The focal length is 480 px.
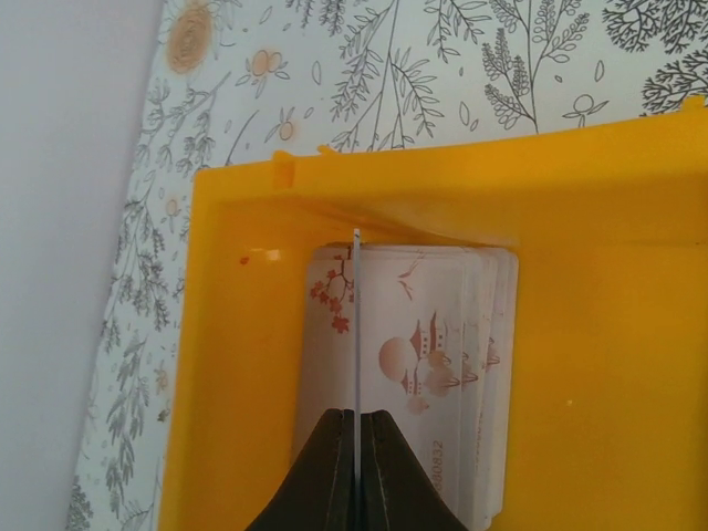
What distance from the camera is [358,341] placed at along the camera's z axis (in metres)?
0.141

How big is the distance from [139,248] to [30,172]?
0.222 feet

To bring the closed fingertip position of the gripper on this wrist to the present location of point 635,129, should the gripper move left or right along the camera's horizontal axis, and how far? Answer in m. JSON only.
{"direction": "right", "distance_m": 0.043}

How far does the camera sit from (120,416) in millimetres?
281

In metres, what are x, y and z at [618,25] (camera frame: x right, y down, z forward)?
(0.082, -0.074, 0.148)

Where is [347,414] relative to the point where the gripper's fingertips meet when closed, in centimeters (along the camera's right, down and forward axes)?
(-0.2, -0.6, -0.5)

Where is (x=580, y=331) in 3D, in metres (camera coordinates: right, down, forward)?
(0.068, 0.020, 0.145)

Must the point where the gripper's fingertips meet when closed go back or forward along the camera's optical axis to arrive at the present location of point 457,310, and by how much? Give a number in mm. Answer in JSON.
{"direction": "forward", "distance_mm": 34}

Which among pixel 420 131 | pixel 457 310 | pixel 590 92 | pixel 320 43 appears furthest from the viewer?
pixel 320 43

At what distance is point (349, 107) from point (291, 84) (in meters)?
0.037

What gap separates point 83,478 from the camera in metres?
0.299

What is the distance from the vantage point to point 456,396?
128 millimetres

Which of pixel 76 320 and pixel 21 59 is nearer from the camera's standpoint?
pixel 21 59

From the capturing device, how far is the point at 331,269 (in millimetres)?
151

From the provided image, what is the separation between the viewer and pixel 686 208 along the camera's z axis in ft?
0.298

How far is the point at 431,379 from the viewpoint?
132mm

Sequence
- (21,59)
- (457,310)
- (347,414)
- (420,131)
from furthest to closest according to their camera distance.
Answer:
1. (21,59)
2. (420,131)
3. (457,310)
4. (347,414)

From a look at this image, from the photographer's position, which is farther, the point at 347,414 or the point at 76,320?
the point at 76,320

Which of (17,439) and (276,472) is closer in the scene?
(276,472)

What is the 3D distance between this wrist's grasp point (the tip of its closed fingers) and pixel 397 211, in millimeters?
51

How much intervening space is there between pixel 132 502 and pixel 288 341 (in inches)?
7.63

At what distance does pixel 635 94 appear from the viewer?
0.144m

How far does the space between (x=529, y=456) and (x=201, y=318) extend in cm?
10.8

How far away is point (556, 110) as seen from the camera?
156mm

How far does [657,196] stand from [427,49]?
12.6 centimetres

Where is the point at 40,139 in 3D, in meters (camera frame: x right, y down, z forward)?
(-0.168, -0.067, 0.253)
